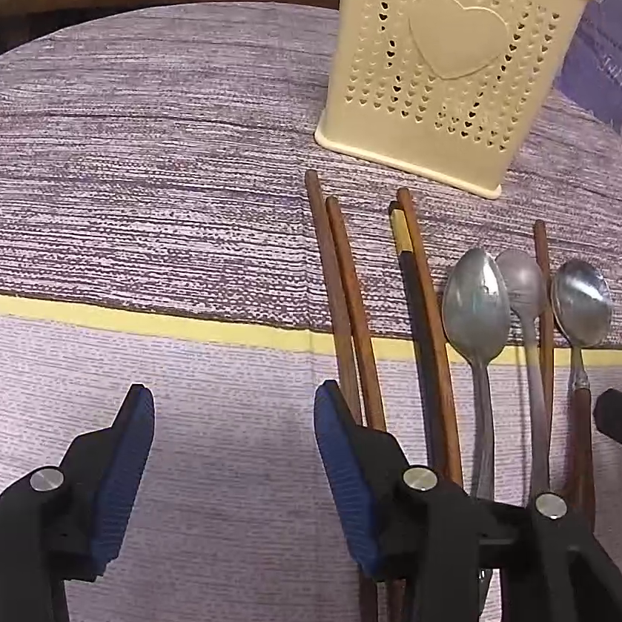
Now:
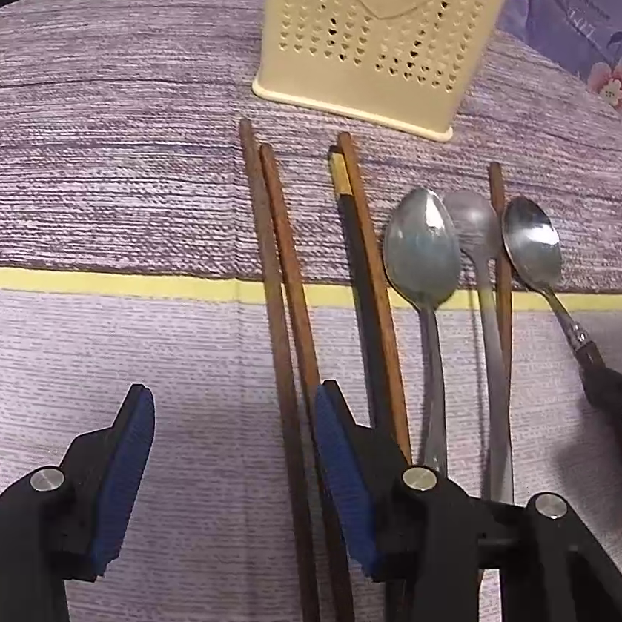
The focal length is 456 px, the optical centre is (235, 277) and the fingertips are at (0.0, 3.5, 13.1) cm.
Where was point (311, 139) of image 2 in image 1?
[372, 193]
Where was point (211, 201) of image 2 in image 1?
[282, 252]
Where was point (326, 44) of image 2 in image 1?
[390, 100]
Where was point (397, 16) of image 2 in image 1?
[459, 78]
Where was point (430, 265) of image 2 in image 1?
[483, 322]
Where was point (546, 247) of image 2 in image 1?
[592, 311]
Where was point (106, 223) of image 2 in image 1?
[181, 267]
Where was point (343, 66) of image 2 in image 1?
[405, 122]
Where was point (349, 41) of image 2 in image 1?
[412, 98]
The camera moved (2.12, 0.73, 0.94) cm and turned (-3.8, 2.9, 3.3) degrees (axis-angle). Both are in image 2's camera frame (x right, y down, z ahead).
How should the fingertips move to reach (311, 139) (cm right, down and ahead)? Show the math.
Same point in image 1: (372, 193)
Lens distortion: too large to triangulate
Depth by eye ≈ 24.5 cm
Right of the camera ≈ 4.2 cm
Down from the camera ≈ -7.7 cm
From the fingertips = (right, down, depth) - fingertips = (4.2, -7.7, 24.5) - (0.0, 3.5, 13.1) = (4.2, -11.2, 11.4) cm
Between the fingers? no
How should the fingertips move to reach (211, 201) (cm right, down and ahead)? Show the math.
Same point in image 1: (282, 252)
Lens distortion: small
Without the rotation = (282, 252) rotated by (3.8, -2.9, -3.3) degrees = (257, 220)
Parallax in x = 257 - 211 = 46 px
Pixels from centre = 257 - 235 = 22 px
Depth = (focal length · move right - pixels from centre · move ahead) / parallax = (456 · 2.12 - 22 · 0.94) / 46 = (966.72 - 20.68) / 46 = 946.04 / 46 = 20.6 cm
Right of the camera = (x - centre x) · depth / focal length = (211 - 235) · 20.6 / 456 = -1.1 cm
Down from the camera = (y - centre y) · depth / focal length = (201 - 277) · 20.6 / 456 = -3.4 cm
From the fingertips = (right, down, depth) - fingertips = (-1.1, -3.4, 20.6) - (0.0, 3.5, 13.1) = (-1.1, -6.9, 7.5) cm
Between the fingers? no
